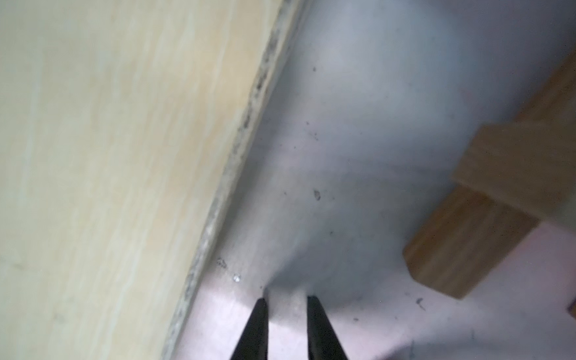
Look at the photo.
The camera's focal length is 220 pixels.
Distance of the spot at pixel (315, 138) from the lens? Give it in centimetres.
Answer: 8.0
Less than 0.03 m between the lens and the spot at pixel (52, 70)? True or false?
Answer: False
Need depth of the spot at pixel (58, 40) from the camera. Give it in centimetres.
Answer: 6.4
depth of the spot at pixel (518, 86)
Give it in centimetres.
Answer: 7.8
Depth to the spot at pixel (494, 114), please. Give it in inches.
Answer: 3.2
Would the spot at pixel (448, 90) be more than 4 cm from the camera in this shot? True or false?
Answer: True
